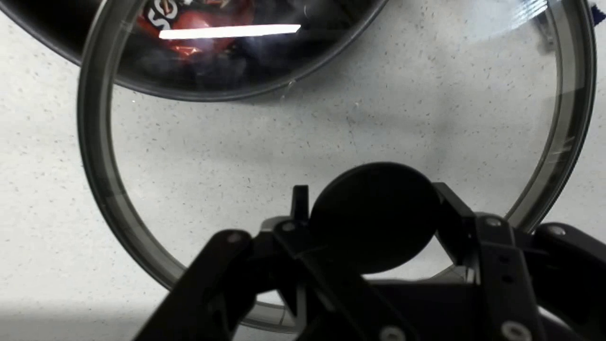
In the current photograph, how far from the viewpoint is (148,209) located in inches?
13.99

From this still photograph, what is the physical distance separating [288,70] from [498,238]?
0.579ft

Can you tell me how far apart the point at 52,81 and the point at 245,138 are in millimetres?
162

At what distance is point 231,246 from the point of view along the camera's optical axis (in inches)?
4.39

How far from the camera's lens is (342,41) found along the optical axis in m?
0.230

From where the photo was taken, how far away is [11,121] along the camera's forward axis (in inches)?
11.68

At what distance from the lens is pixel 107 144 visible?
18.5cm

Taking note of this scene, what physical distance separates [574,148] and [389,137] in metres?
0.154

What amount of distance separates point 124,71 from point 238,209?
7.12 inches

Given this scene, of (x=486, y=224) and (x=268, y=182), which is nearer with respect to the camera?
(x=486, y=224)

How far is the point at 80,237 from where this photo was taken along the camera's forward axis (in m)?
0.365

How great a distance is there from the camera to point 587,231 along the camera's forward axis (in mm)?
429

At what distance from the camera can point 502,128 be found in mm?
343

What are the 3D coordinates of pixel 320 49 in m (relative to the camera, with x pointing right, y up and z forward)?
(0.010, 0.080, 0.237)

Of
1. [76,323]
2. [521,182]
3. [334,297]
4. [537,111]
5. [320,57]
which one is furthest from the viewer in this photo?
[76,323]

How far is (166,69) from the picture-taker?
24.2 centimetres

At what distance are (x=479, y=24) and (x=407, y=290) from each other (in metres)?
0.277

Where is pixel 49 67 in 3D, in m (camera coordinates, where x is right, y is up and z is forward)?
(-0.205, 0.080, 0.277)

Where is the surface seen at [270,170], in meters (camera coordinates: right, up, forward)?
(-0.036, -0.004, 0.344)

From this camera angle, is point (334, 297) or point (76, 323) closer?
point (334, 297)

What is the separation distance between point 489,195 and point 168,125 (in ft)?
1.130

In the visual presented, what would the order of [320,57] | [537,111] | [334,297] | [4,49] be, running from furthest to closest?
[537,111] → [4,49] → [320,57] → [334,297]

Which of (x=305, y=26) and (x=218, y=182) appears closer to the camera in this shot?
(x=305, y=26)
